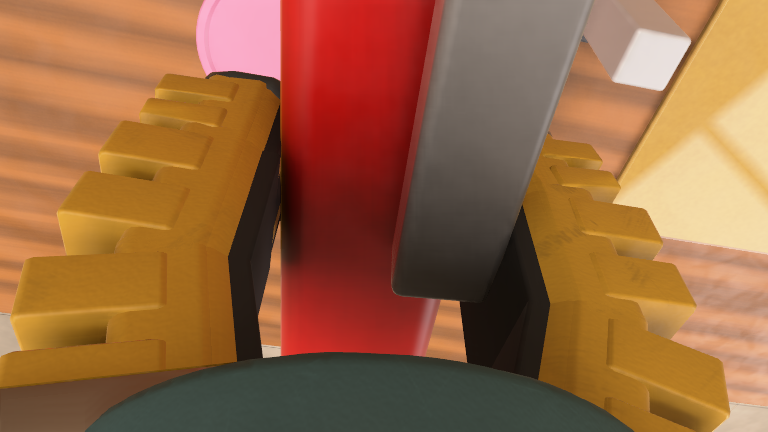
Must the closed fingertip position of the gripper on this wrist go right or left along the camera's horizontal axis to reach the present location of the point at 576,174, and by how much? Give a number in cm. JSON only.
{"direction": "right", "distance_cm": 3.7}

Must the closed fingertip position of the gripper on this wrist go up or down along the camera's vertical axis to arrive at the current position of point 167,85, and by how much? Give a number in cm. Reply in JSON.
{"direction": "up", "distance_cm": 1.8}

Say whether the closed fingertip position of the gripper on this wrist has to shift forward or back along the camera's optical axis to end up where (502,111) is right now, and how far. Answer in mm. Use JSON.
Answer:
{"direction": "back", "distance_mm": 41}

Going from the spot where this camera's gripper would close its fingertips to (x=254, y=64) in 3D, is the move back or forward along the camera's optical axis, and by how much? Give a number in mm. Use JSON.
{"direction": "forward", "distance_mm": 222}

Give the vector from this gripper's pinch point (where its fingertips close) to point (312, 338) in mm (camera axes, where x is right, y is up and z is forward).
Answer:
(-14, -33, 11)

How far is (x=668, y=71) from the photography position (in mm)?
342

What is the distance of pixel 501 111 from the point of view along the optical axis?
0.08 meters

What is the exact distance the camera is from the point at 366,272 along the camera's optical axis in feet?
0.38

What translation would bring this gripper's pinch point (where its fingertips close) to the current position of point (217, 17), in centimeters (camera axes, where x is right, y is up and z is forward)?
(-9.2, 10.7, 20.4)

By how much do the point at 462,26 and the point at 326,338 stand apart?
0.268ft

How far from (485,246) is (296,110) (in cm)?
3.8

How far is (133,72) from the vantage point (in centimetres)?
45.2

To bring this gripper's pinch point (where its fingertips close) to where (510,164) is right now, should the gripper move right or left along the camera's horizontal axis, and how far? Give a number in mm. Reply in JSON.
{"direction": "right", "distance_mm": 20}

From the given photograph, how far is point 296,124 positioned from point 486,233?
0.116ft

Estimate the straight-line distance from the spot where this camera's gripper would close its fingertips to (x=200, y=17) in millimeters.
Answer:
250

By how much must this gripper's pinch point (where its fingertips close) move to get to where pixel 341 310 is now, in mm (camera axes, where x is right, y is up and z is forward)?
(-7, -25, 5)

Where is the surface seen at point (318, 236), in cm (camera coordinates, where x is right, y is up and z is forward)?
(-1.2, -0.4, 10.9)

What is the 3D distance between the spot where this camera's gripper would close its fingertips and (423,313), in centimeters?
2.9

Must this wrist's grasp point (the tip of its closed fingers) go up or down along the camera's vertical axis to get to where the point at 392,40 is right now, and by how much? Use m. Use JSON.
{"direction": "up", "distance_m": 0.021}

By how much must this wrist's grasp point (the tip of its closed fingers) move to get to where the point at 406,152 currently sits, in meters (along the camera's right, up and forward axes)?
(0.006, 0.006, -0.022)
